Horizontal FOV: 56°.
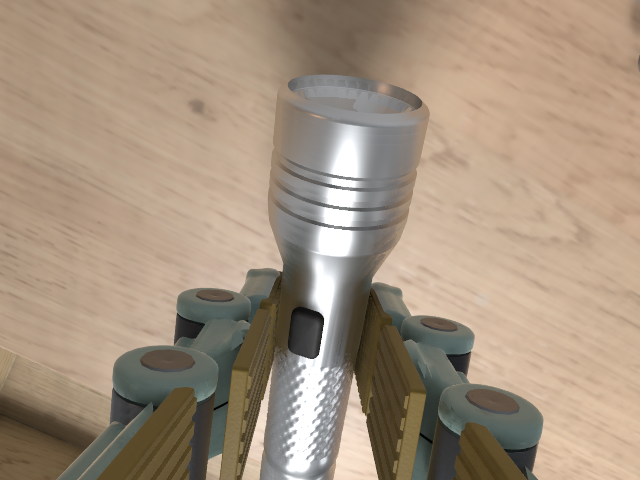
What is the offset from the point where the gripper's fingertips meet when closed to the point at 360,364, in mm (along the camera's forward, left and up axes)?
(5, -14, -9)

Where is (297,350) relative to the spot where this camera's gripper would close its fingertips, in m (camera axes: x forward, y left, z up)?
(-0.002, 0.007, -0.003)

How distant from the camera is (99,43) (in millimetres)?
278

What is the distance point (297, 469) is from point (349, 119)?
136 millimetres

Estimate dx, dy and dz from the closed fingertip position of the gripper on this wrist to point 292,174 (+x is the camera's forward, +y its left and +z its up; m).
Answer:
(-0.030, 0.007, 0.051)

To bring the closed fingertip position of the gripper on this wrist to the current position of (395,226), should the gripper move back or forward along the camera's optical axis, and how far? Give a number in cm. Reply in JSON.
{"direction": "back", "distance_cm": 2.2}

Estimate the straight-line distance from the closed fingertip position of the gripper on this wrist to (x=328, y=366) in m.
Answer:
0.010

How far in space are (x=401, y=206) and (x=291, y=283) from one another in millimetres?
44

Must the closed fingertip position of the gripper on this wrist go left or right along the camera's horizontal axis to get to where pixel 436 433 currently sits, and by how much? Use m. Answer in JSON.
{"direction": "right", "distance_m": 0.025}

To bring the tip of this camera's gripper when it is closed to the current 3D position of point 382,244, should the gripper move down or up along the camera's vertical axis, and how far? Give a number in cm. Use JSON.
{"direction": "up", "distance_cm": 3.2}

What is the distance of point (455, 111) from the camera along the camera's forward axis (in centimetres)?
28.6

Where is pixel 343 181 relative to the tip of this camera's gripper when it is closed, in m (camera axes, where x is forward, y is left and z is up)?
(-0.035, -0.007, 0.049)

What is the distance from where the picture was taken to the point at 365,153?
15.8 centimetres

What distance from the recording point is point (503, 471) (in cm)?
10.0

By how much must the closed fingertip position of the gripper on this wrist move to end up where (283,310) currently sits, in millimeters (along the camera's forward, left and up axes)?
(2, 12, 10)

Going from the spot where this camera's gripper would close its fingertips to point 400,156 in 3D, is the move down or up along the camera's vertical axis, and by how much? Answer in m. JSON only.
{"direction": "up", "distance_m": 0.056}

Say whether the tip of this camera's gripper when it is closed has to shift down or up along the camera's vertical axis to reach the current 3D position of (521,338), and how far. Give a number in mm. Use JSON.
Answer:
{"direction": "down", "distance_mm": 22}

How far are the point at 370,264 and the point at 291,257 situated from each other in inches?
0.94

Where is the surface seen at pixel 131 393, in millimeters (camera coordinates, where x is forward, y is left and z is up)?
(114, 36, -29)

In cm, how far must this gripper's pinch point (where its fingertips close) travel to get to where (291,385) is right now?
2.2
